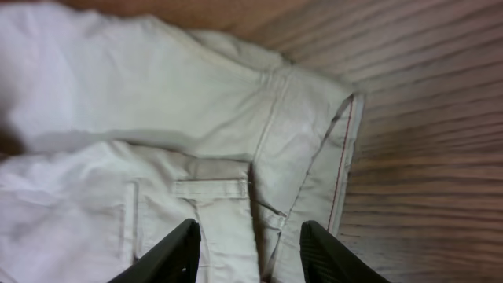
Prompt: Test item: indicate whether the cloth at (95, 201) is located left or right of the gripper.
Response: left

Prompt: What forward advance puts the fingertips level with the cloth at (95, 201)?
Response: roughly 11.0 cm

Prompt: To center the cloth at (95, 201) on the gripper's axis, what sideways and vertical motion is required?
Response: 13.8 cm left, then 7.2 cm down

